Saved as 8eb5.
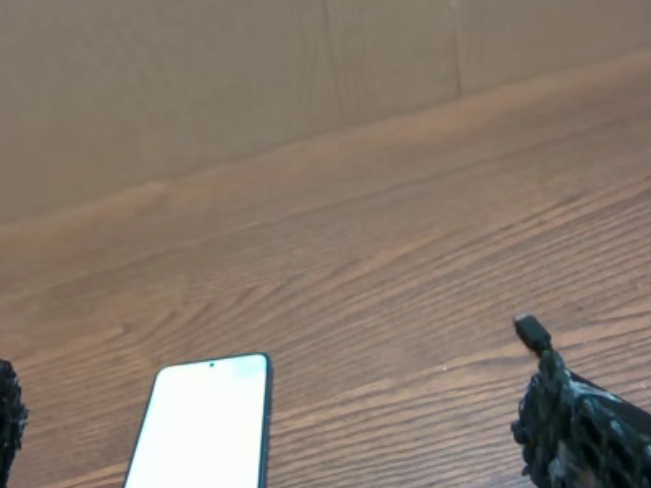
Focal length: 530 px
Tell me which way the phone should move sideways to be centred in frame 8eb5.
Right.
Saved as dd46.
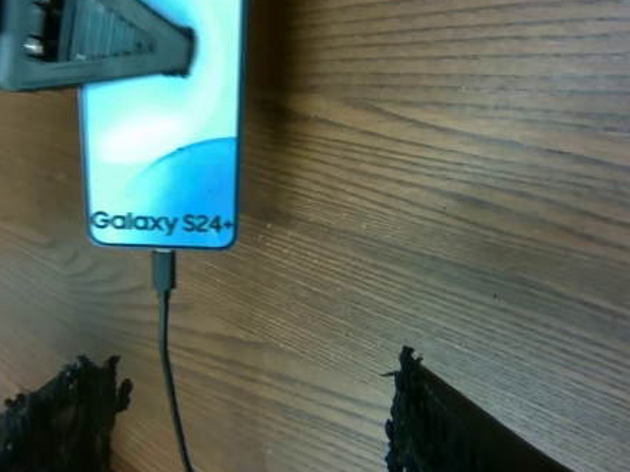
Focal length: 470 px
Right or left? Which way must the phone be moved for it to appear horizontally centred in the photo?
Right.
